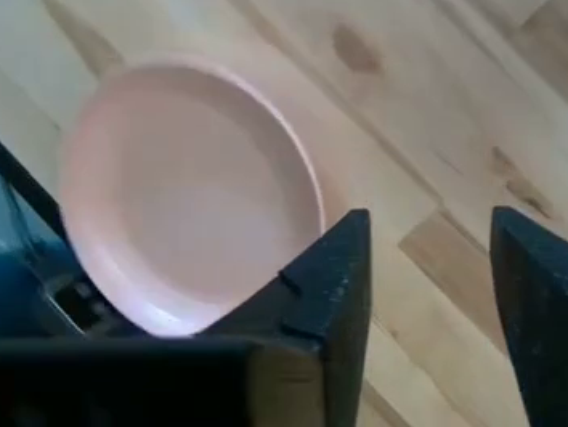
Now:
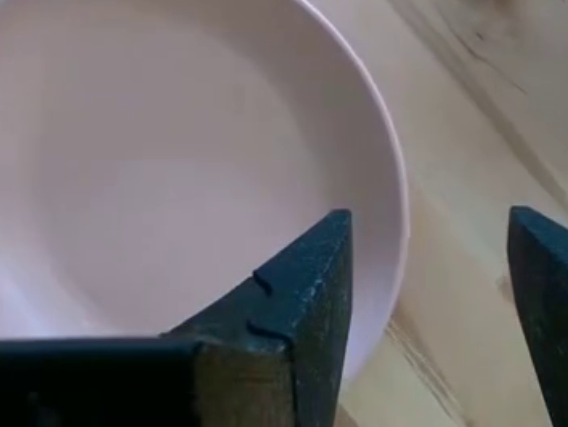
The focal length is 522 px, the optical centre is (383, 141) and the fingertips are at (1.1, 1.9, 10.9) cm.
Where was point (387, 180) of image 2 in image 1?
[307, 185]
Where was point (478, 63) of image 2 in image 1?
[364, 107]
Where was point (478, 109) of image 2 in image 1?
[368, 135]
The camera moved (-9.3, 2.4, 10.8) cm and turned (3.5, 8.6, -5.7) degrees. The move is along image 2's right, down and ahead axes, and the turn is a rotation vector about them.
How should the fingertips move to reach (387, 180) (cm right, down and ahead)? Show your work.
In image 1: (307, 185)
Lens distortion: small
With the camera's turn undone = (307, 185) rotated by (-3.5, -8.6, 5.7) degrees = (218, 207)
Disparity in x = 218 − 387 = -169 px
Pixels from centre = 218 − 383 = -165 px
Depth = (focal length × move right − pixels from centre × move ahead) ÷ disparity = (522 × (-9.3) − (-165) × 10.8) ÷ (-169) = (-4854.6 − (-1782)) ÷ (-169) = -3072.6 ÷ (-169) = 18.2 cm
Right of the camera = (x − centre x) × depth ÷ focal length = (387 − 383) × 18.2 ÷ 522 = 0.1 cm
Down from the camera = (y − centre y) × depth ÷ focal length = (180 − 141) × 18.2 ÷ 522 = 1.4 cm
From the fingertips = (right, down, depth) − fingertips = (0.1, 1.4, 18.2) − (1.1, 1.9, 10.9) = (-1.0, -0.5, 7.3) cm
Would closing now pinch that exact spot? no
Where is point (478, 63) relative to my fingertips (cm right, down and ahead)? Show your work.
In image 1: (364, 107)
Lens distortion: small
With the camera's turn undone = (364, 107) rotated by (-3.5, -8.6, 5.7) degrees = (287, 133)
Disparity in x = 287 − 478 = -191 px
Pixels from centre = 287 − 383 = -96 px
Depth = (focal length × move right − pixels from centre × move ahead) ÷ disparity = (522 × (-9.3) − (-96) × 10.8) ÷ (-191) = (-4854.6 − (-1036.8)) ÷ (-191) = -3817.8 ÷ (-191) = 20.0 cm
Right of the camera = (x − centre x) × depth ÷ focal length = (478 − 383) × 20.0 ÷ 522 = 3.6 cm
Down from the camera = (y − centre y) × depth ÷ focal length = (63 − 141) × 20.0 ÷ 522 = -3.0 cm
From the fingertips = (right, down, depth) − fingertips = (3.6, -3.0, 20.0) − (1.1, 1.9, 10.9) = (2.5, -4.9, 9.1) cm
Would closing now pinch that exact spot? no
